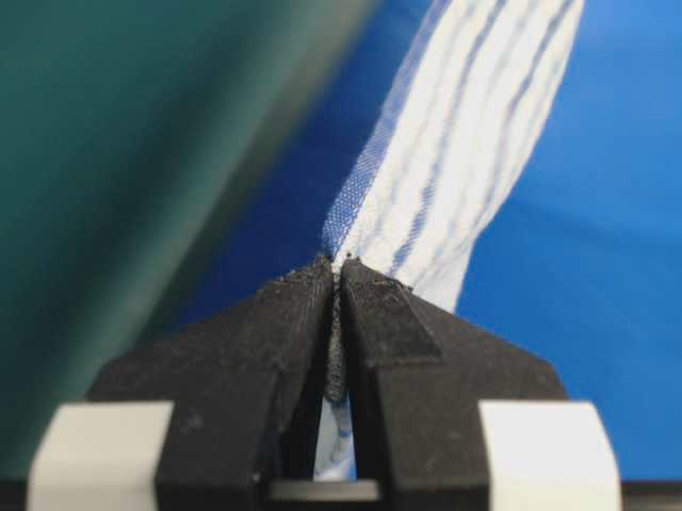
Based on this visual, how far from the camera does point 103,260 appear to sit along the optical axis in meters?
0.436

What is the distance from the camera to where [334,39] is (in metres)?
0.497

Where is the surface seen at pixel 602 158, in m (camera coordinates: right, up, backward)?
(0.167, 0.056, -0.412)

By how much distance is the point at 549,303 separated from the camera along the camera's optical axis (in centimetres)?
37.8

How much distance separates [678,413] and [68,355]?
1.139ft

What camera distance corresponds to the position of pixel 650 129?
416 mm

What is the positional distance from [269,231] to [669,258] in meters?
0.242

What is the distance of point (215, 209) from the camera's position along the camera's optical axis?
18.11 inches

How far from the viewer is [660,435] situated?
13.11 inches

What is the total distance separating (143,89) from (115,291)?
0.446 ft

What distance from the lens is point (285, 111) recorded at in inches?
18.94

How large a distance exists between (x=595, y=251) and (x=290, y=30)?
262mm

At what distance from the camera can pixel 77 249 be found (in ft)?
1.414

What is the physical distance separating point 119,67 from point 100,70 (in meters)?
0.013

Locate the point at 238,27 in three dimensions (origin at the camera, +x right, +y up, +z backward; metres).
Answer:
(-0.064, 0.158, -0.477)

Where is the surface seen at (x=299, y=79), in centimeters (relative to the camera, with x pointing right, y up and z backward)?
(-2.1, 12.3, -48.7)

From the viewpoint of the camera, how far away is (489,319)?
1.252 feet

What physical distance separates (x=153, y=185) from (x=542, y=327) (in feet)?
0.861
